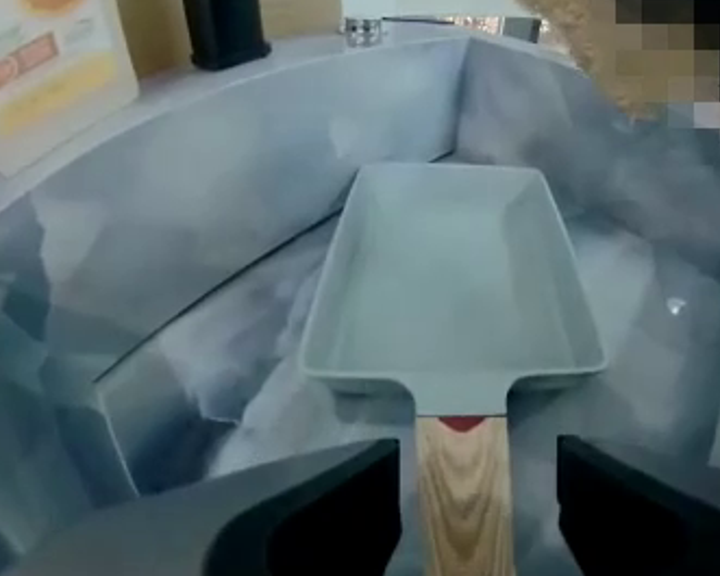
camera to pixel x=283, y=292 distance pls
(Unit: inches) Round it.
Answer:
Its depth is about 10 inches.
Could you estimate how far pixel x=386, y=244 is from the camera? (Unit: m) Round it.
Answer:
The camera is 0.27 metres from pixel x=386, y=244.
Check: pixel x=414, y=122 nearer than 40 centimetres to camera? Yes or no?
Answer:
Yes.
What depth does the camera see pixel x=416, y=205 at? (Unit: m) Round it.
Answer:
The depth is 0.29 metres.
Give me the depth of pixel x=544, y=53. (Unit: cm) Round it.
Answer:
Maybe 22 centimetres.
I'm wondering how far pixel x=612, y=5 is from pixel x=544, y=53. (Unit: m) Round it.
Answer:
I get 0.23 metres.
